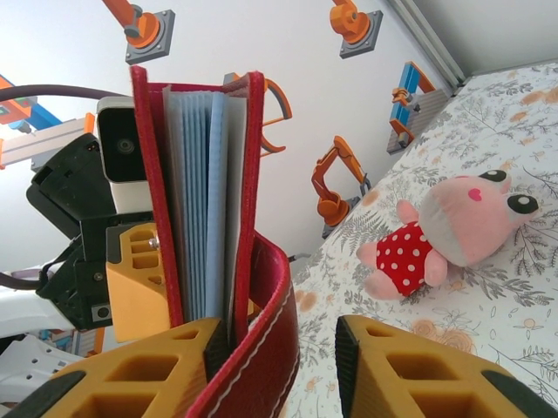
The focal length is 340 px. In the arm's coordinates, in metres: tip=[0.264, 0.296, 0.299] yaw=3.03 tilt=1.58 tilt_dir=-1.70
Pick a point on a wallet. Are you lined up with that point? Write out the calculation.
Wallet: at (250, 387)
Where the gripper would land if it went straight down: (282, 333)
Offset right in the picture ≈ 0.002 m
Offset up in the picture ≈ -0.023 m
Picture right, in the arm's axes = (cos(yaw), sin(yaw)) = (cos(3.03), sin(3.03)) = (-0.994, 0.111)
Picture up, in the arm's axes = (-sin(yaw), cos(yaw)) = (-0.111, -0.994)
Move = offset right × picture right + offset up × picture up = 0.002 × (-0.994, 0.111) + (-0.023) × (-0.111, -0.994) = (0.001, 0.023) m
New position = tip + move = (0.264, 0.296) + (0.001, 0.023) = (0.265, 0.319) m
Length of the move = √(0.001² + 0.023²) = 0.023 m
Lined up (within 0.02 m)? 0.023 ≥ 0.02, so no
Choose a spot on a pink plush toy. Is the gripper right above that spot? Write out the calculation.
Pink plush toy: at (467, 217)
Where the gripper would land if it went straight down: (282, 333)
Offset right in the picture ≈ 0.079 m
Offset up in the picture ≈ 0.257 m
Picture right, in the arm's axes = (cos(yaw), sin(yaw)) = (cos(3.03), sin(3.03)) = (-0.994, 0.111)
Picture up, in the arm's axes = (-sin(yaw), cos(yaw)) = (-0.111, -0.994)
Move = offset right × picture right + offset up × picture up = 0.079 × (-0.994, 0.111) + 0.257 × (-0.111, -0.994) = (-0.107, -0.247) m
New position = tip + move = (0.264, 0.296) + (-0.107, -0.247) = (0.157, 0.049) m
Length of the move = √((-0.107)² + (-0.247)²) = 0.269 m
Lined up (within 0.02 m)? 0.269 ≥ 0.02, so no
